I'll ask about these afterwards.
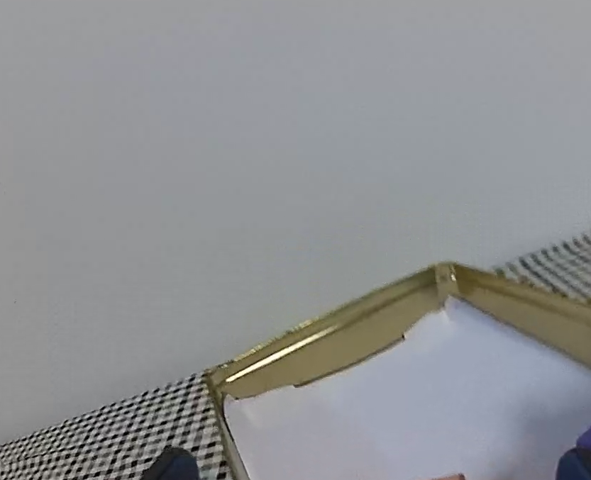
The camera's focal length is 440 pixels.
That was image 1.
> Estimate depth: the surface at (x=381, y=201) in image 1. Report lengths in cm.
38.2
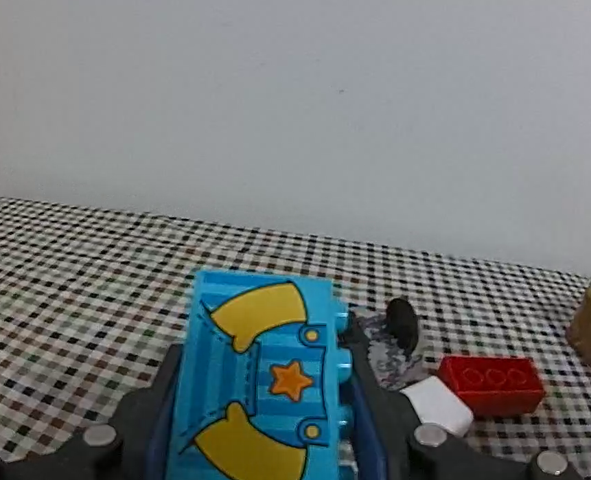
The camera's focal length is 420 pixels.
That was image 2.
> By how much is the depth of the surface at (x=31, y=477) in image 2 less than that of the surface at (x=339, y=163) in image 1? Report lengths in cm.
31.2
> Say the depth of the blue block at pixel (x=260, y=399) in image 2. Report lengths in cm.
9.1
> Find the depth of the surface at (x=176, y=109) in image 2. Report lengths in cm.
38.7
